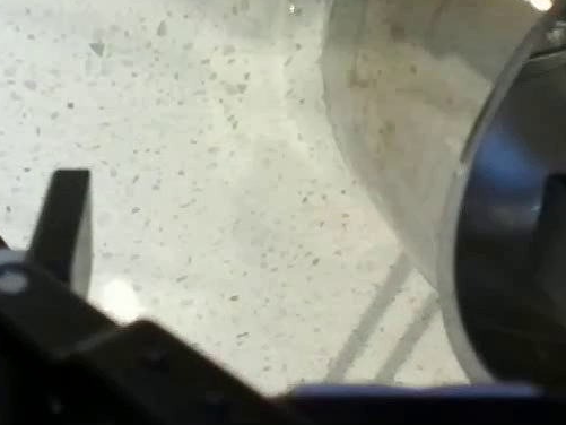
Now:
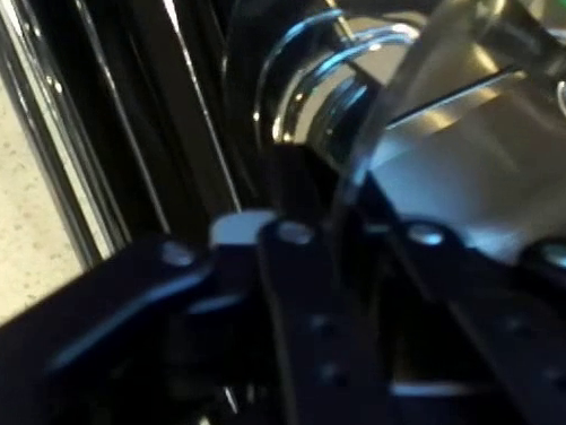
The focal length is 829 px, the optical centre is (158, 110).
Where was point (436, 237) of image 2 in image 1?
on the gripper
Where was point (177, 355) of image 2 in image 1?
on the gripper
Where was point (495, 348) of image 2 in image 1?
on the gripper
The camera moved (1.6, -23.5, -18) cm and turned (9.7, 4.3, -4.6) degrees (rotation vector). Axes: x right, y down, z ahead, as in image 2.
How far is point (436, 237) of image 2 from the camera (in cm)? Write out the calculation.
Match in image 1: it moves with the camera, so can't triangulate
Depth ~ 12.7 cm
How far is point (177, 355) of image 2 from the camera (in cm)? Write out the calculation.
Match in image 1: it moves with the camera, so can't triangulate
Depth ~ 12.1 cm
